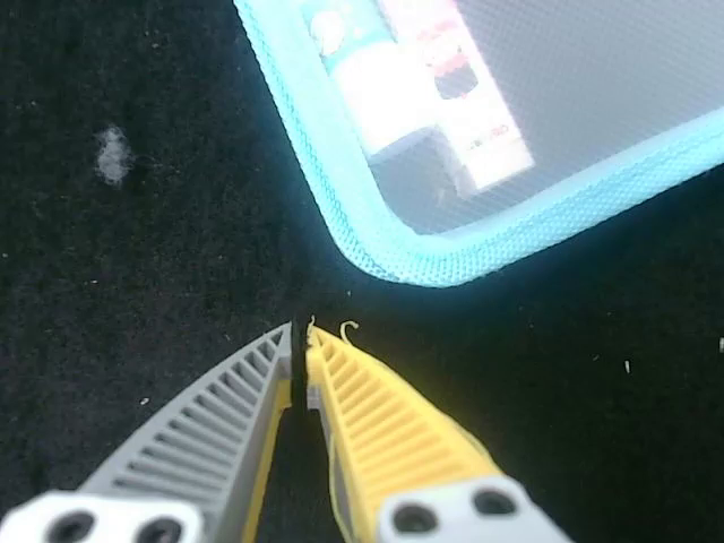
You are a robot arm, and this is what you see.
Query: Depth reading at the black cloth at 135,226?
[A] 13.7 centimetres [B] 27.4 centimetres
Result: [A] 13.7 centimetres
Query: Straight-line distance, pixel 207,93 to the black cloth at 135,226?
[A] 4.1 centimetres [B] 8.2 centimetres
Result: [A] 4.1 centimetres
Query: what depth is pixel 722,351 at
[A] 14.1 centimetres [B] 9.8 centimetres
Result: [A] 14.1 centimetres
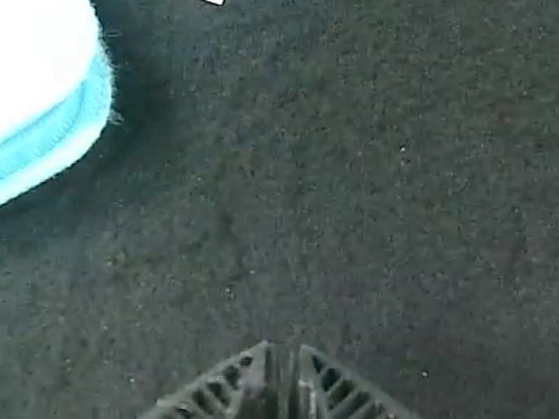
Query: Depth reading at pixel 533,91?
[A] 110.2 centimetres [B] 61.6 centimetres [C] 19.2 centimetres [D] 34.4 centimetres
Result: [C] 19.2 centimetres
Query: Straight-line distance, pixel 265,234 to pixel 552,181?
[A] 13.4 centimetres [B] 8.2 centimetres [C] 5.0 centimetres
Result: [B] 8.2 centimetres
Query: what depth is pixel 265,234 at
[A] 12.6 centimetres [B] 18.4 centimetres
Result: [B] 18.4 centimetres
